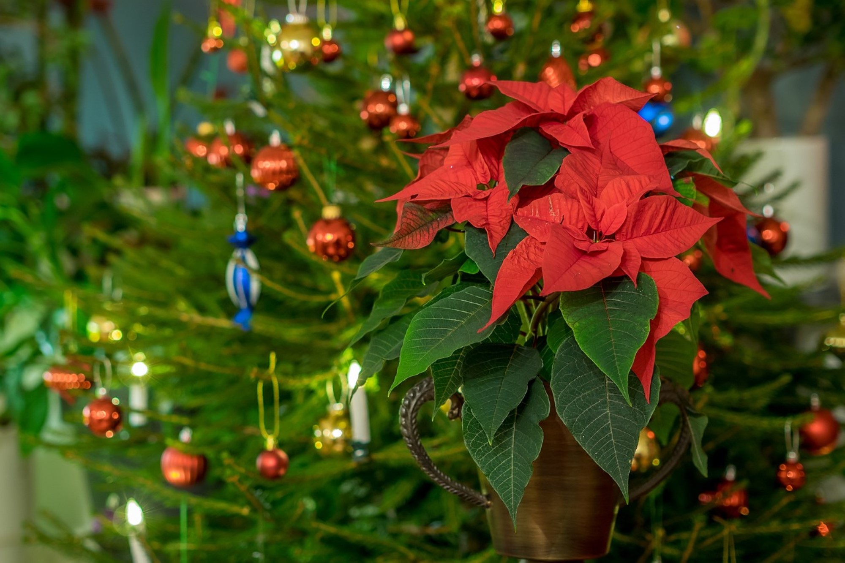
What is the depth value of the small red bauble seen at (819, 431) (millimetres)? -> That's 1329 mm.
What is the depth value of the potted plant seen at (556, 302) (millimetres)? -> That's 937 mm.
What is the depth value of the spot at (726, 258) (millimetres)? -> That's 979 mm.
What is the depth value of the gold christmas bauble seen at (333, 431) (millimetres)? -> That's 1242 mm.
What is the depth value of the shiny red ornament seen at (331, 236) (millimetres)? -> That's 1188 mm.
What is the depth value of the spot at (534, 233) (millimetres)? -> That's 861 mm.
